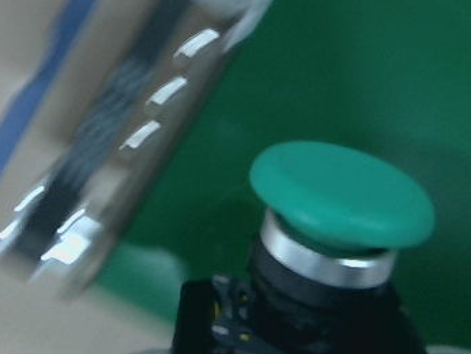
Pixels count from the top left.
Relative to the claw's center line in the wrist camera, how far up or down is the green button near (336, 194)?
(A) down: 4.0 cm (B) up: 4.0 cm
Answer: (B) up: 4.0 cm
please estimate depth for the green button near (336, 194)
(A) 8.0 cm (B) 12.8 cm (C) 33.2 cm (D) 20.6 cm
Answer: (B) 12.8 cm
